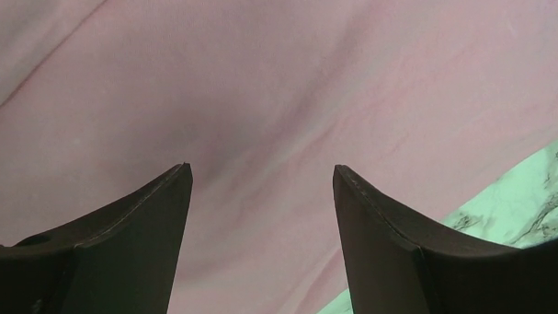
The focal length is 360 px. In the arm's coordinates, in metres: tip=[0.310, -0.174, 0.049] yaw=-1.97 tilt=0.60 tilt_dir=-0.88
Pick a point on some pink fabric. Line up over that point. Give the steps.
Pink fabric: pixel (263, 44)
Where the gripper would land: (243, 142)
Offset right in the image ~ 0.011 m
Offset up in the image ~ 0.048 m
Image right, in the arm's axes = (cos(yaw), sin(yaw)) = (cos(-1.97), sin(-1.97)) = (-0.389, -0.921)
Image up, in the arm's axes = (-sin(yaw), cos(yaw)) = (0.921, -0.389)
Move = offset right * image right + offset up * image up = 0.011 * (-0.389, -0.921) + 0.048 * (0.921, -0.389) = (0.040, -0.029) m
Target = tip + move = (0.310, -0.174) + (0.040, -0.029) = (0.350, -0.203) m
Length of the move = sqrt(0.040**2 + (-0.029)**2) = 0.049 m
Lined up to begin with (within 0.02 m)? 0.049 >= 0.02, so no
